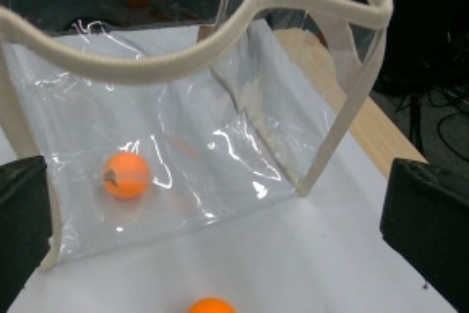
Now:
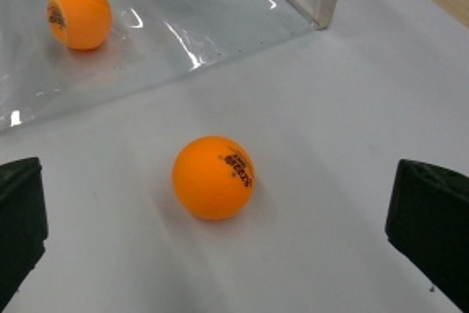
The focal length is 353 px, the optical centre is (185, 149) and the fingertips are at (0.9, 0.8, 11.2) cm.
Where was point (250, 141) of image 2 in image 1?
[238, 294]
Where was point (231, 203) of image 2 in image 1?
out of view
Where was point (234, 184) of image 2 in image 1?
out of view
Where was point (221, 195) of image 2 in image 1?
out of view
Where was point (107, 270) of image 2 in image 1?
out of view
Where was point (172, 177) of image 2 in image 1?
out of view
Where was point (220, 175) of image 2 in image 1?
out of view
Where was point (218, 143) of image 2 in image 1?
[219, 307]
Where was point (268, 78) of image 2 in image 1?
[257, 238]
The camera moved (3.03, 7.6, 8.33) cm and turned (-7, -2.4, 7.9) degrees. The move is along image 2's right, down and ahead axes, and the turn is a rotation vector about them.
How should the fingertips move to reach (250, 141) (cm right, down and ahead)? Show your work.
Match in image 1: (238, 294)
Lens distortion: small
With the camera's turn undone = (238, 294) rotated by (7, 2.4, -7.9) degrees = (267, 238)
Parallax in y = 238 - 141 = 97 px
Pixels from centre = 238 - 149 = 89 px
Depth = (focal length · move down - pixels from centre · move ahead) / parallax = (353 · 7.6 - 89 · 8.33) / 97 = (2682.8 - 741.37) / 97 = 1941.43 / 97 = 20.0 cm
Right of the camera = (x - centre x) · depth / focal length = (250 - 185) · 20.0 / 353 = 3.7 cm
Down from the camera = (y - centre y) · depth / focal length = (141 - 149) · 20.0 / 353 = -0.5 cm
From the fingertips = (right, down, depth) - fingertips = (3.7, -0.5, 20.0) - (0.9, 0.8, 11.2) = (2.8, -1.3, 8.8) cm
Would closing now pinch that exact spot? no
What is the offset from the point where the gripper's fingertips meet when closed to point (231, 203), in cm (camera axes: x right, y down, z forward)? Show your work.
Match in image 1: out of view, so can't triangulate
Depth by eye ≈ 15.6 cm
Right of the camera = (x - centre x) · depth / focal length = (231 - 185) · 15.6 / 353 = 2.0 cm
Down from the camera = (y - centre y) · depth / focal length = (203 - 149) · 15.6 / 353 = 2.4 cm
From the fingertips = (right, down, depth) - fingertips = (2.0, 2.4, 15.6) - (0.9, 0.8, 11.2) = (1.1, 1.6, 4.4) cm
Would closing now pinch that exact spot? no
